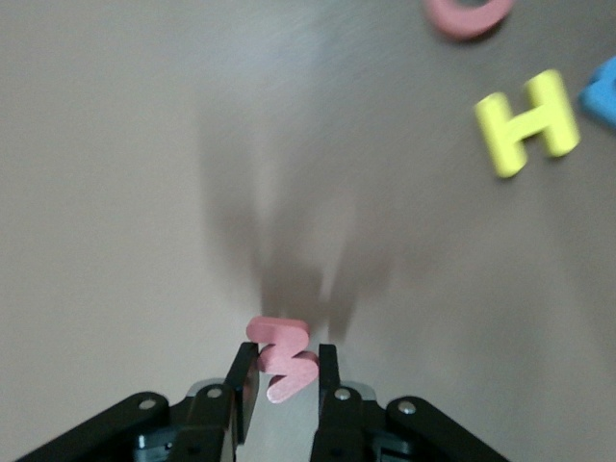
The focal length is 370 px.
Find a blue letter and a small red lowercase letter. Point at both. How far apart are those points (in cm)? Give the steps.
Blue letter: at (602, 96), depth ≈ 14.1 cm
Small red lowercase letter: at (281, 361), depth ≈ 14.7 cm
Difference across the image ≈ 15.9 cm
Depth difference = 14.7 - 14.1 = 0.6 cm
Total distance = √(difference across the image² + depth difference²) = √(15.9² + 0.6²) = 15.9 cm
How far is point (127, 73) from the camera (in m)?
0.167
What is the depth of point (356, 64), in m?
0.155
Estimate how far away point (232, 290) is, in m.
0.179
